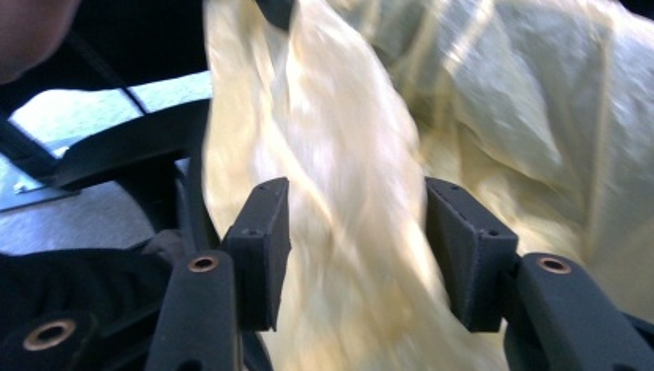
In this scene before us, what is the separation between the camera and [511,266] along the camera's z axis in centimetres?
7.8

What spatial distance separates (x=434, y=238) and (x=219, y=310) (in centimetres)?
6.7

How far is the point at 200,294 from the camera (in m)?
0.063

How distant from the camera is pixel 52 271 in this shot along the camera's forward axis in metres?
0.373

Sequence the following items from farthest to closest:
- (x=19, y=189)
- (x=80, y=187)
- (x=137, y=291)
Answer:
1. (x=19, y=189)
2. (x=80, y=187)
3. (x=137, y=291)

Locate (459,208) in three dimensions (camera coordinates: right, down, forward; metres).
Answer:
(0.035, 0.006, 0.090)

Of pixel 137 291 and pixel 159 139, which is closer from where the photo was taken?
pixel 137 291

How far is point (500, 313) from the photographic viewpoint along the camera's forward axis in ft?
0.262

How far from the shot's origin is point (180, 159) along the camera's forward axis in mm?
491

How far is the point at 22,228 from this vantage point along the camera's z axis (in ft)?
3.718

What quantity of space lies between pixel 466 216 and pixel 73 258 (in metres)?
0.474

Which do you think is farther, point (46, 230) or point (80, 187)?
point (46, 230)

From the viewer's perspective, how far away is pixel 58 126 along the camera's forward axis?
132.1 centimetres

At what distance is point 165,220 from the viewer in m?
0.576

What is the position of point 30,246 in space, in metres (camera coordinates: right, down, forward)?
(-0.966, 0.197, 1.094)

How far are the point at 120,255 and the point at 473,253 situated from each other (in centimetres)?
47.3

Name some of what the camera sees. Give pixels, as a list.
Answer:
- bag [346,233]
